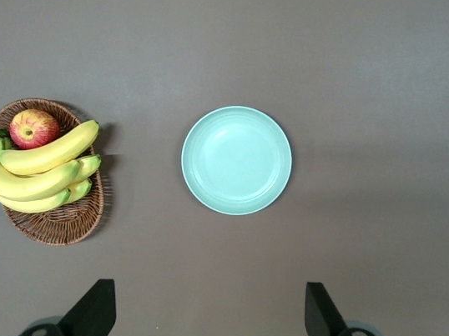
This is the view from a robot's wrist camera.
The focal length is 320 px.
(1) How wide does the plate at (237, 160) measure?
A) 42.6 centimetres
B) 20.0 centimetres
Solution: B
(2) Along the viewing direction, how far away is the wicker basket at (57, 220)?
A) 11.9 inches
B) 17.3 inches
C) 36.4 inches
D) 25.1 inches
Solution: D
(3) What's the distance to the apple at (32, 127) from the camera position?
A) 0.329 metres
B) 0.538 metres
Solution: B
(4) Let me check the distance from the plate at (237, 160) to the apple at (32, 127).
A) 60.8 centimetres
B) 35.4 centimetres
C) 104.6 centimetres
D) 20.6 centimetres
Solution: B
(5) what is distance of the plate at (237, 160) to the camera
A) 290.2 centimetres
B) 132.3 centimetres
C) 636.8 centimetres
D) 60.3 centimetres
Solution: D
